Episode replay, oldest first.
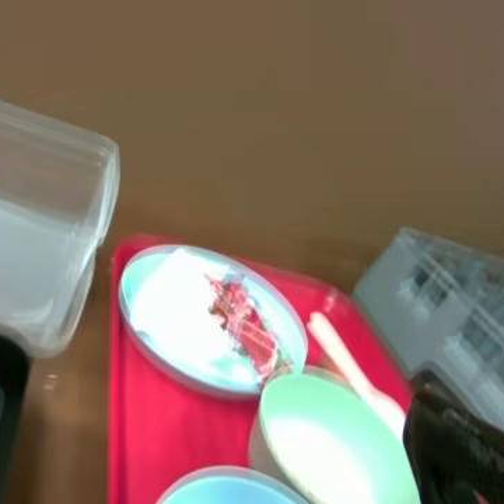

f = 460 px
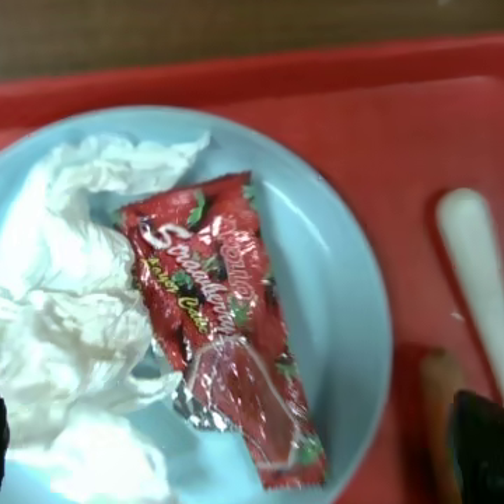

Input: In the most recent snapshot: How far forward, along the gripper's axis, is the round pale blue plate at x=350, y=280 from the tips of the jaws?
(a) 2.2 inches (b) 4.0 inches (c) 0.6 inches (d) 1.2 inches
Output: b
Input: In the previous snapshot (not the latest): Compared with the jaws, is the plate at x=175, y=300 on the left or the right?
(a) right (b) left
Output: b
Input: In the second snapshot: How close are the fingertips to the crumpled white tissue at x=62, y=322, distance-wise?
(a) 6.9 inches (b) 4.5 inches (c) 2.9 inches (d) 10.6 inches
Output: b
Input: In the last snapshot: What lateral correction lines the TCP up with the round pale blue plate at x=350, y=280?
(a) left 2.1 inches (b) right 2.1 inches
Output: b
